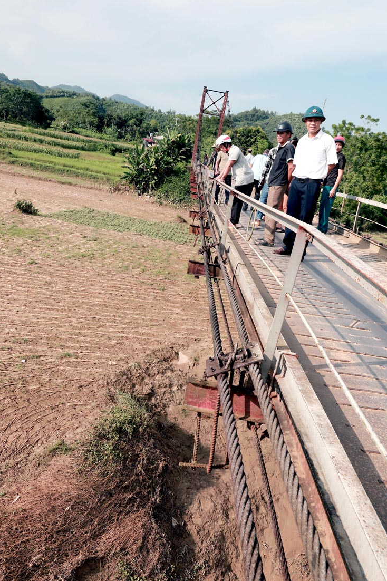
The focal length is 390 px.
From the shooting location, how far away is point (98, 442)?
3885 millimetres

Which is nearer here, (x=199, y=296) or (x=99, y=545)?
(x=99, y=545)

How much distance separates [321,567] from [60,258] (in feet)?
30.2

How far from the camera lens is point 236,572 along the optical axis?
3.47 metres

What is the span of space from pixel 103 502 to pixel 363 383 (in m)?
2.46

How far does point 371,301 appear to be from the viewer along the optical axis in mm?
4277

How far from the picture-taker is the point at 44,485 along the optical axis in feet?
11.2

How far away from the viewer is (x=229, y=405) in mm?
1939

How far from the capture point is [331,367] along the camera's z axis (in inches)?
66.3

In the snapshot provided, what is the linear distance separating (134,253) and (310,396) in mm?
9411

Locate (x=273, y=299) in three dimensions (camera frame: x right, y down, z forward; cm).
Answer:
(77, 8, 367)

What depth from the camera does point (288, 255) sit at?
5204mm

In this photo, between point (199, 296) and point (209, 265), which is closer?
point (209, 265)

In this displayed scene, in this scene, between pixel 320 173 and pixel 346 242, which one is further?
pixel 346 242

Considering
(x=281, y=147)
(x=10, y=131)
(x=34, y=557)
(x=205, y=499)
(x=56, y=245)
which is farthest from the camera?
(x=10, y=131)

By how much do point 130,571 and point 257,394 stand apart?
84.6 inches

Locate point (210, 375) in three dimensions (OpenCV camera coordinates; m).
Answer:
(0.10, 0.51, 2.30)

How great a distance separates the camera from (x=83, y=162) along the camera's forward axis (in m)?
29.3

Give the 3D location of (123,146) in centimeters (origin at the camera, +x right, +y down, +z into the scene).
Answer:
(-810, -1663, 4498)

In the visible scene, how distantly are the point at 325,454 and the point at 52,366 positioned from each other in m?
4.28

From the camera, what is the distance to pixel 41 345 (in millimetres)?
5600

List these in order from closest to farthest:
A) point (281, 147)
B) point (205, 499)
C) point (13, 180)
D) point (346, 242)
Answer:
point (205, 499) < point (281, 147) < point (346, 242) < point (13, 180)

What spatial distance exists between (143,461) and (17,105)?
6926cm
